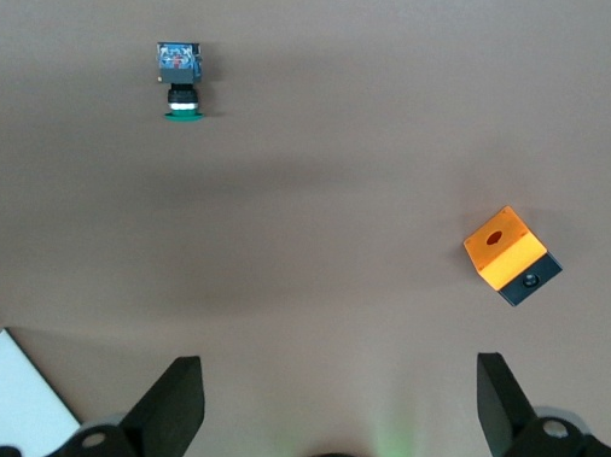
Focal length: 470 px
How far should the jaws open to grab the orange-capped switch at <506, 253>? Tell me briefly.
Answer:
Best guess: 3.6 inches.
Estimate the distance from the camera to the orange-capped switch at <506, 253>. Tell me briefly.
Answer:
Estimated at 19.8 inches.
